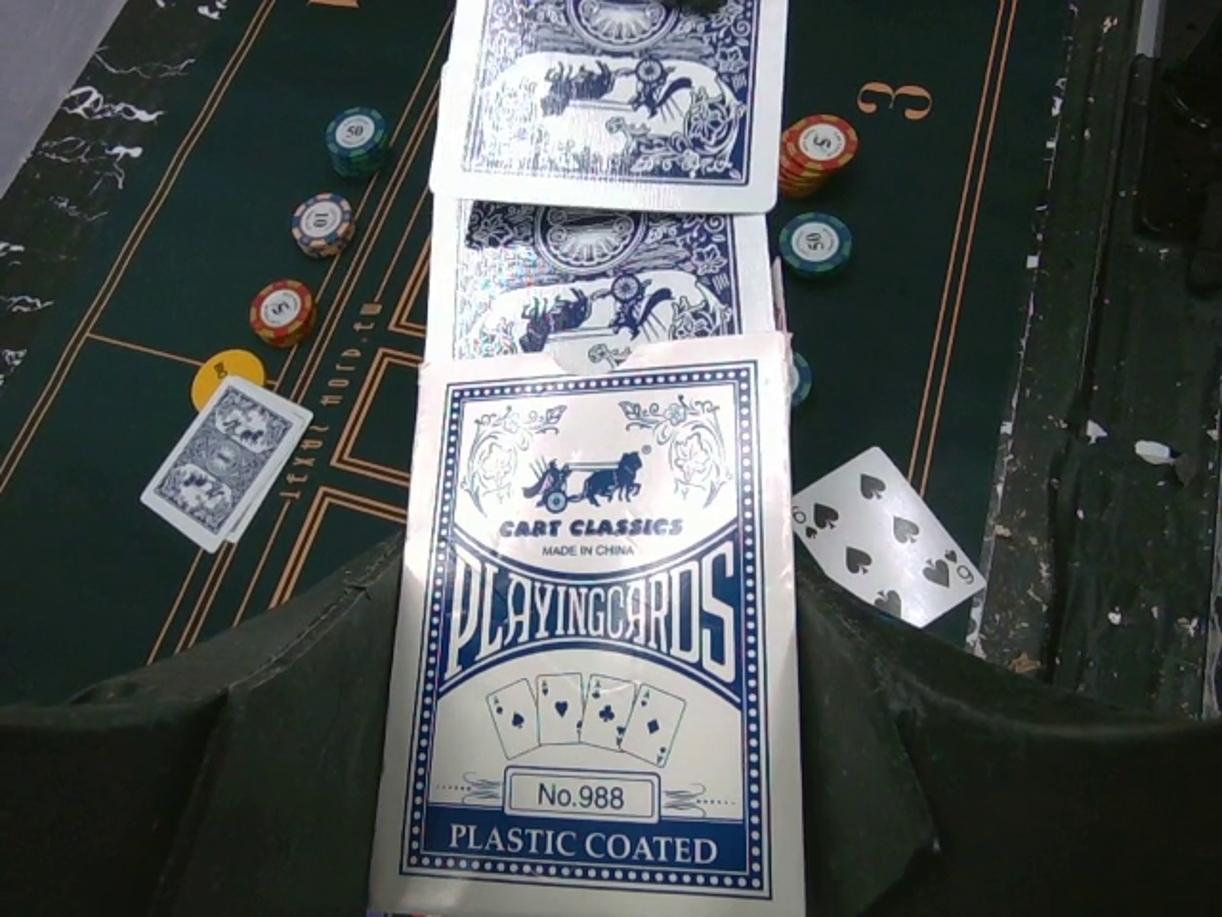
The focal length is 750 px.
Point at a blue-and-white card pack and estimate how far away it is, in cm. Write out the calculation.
Location: (592, 725)
Opposite edges: (400, 624), (793, 624)
Size in the image = 793 - 400 = 393 px
Physical size: about 6.2 cm
Distance = focal length * physical size / size in the image = 750 * 6.2 / 393 = 11.8 cm
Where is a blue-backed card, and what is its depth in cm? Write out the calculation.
Location: (575, 285)
Opposite edges: (431, 279), (770, 300)
Size in the image = sqrt((770 - 431)^2 + (300 - 279)^2) = 340 px
Physical size: about 6.4 cm
Distance = focal length * physical size / size in the image = 750 * 6.4 / 340 = 14.1 cm
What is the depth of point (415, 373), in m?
0.45
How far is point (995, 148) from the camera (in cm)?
45.0
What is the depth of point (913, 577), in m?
0.37
